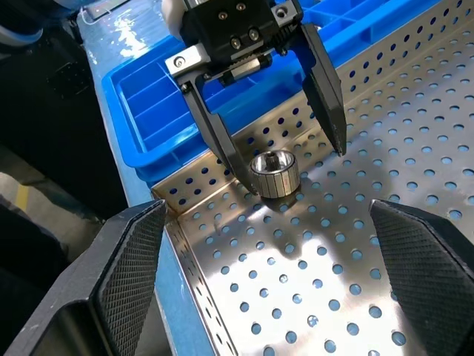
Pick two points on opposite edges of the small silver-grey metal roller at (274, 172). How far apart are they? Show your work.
True size ≈ 3.4 cm
Edge pixels: (270, 151), (279, 196)
Size in the image = √((279 − 270)² + (196 − 151)²) = 46 px
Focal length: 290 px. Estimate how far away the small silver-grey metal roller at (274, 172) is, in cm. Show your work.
Distance from the camera = focal length × true size ÷ size in the image = 290 × 3.4 ÷ 46 = 21.4 cm
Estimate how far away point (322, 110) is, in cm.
17.4
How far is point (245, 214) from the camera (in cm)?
22.5
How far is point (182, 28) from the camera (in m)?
0.170
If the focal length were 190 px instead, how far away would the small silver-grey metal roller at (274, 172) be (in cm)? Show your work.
Distance from the camera = focal length × true size ÷ size in the image = 190 × 3.4 ÷ 46 = 14.0 cm
